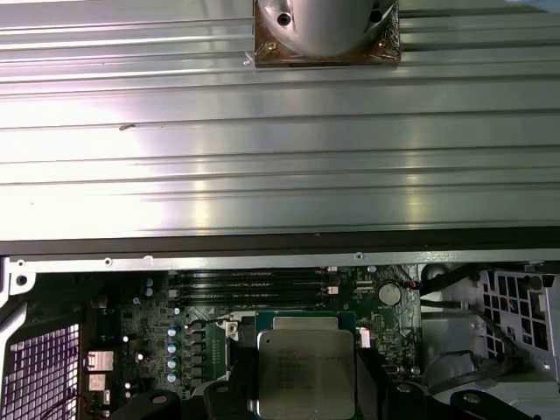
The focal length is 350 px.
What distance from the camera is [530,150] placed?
366 millimetres

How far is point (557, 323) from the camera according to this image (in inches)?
9.59

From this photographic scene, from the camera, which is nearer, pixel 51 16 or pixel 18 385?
pixel 18 385

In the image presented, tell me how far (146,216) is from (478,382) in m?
0.335

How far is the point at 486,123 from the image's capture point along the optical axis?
0.371 metres

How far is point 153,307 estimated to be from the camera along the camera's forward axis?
0.334 meters

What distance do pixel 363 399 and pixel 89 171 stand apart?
0.365 meters

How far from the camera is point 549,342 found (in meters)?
0.247

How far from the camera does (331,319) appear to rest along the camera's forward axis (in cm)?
16.3

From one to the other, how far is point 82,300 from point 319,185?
24.4 cm

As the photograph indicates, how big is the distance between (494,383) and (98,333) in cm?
32.9

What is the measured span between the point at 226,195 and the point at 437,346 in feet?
0.855

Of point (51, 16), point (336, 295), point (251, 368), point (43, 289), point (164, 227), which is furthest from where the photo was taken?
point (51, 16)

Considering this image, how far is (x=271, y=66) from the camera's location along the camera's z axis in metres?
0.382

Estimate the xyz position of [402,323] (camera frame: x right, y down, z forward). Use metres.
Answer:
(0.117, 0.102, 0.325)

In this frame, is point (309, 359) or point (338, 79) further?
point (338, 79)

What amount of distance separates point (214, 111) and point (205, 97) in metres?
0.020

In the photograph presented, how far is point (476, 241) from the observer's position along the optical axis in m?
0.184

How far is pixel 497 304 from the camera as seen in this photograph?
0.309 metres

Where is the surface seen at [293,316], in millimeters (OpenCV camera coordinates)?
(7, 49, 167)

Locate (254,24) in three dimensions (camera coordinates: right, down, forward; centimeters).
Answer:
(-2.7, -21.4, 38.6)

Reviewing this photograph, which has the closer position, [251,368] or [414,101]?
[251,368]

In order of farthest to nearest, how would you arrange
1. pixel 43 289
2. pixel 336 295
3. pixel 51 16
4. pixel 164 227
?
pixel 51 16, pixel 164 227, pixel 336 295, pixel 43 289
